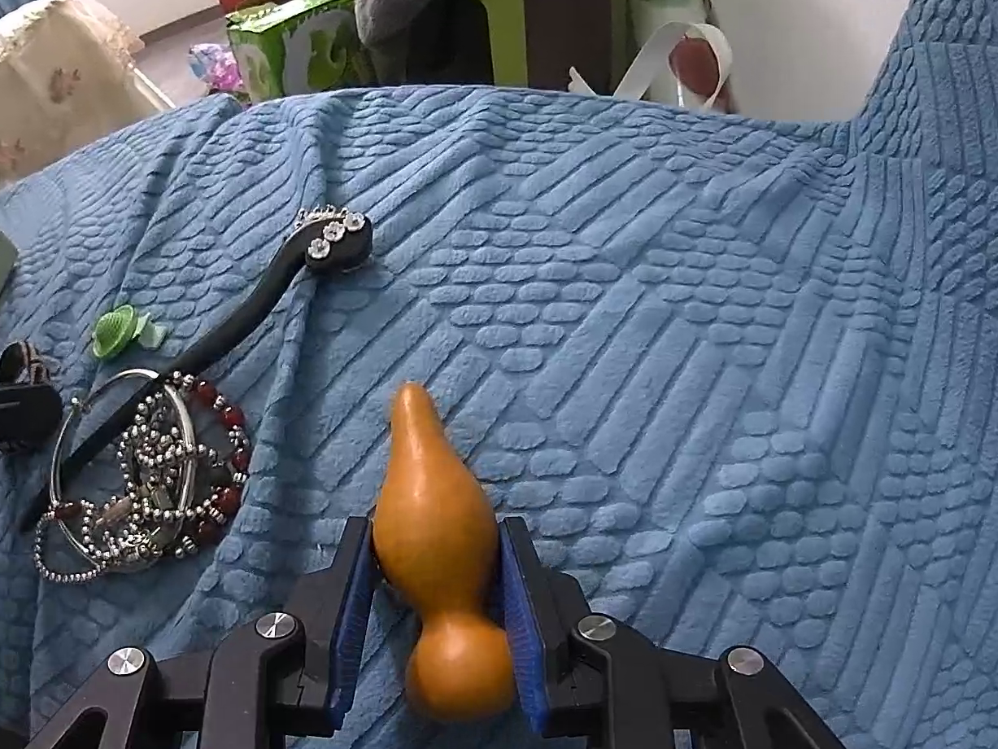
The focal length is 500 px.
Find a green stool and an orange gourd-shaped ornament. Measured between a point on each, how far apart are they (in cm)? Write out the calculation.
Green stool: pixel (508, 12), depth ≈ 38.8 cm
Orange gourd-shaped ornament: pixel (433, 511), depth ≈ 10.5 cm
Gap across the image ≈ 42.7 cm
Depth gap = 38.8 − 10.5 = 28.3 cm
Distance = √(gap across the image² + depth gap²) = √(42.7² + 28.3²) = 51.2 cm
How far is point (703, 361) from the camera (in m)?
0.14
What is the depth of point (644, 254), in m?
0.16
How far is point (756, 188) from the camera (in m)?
0.17
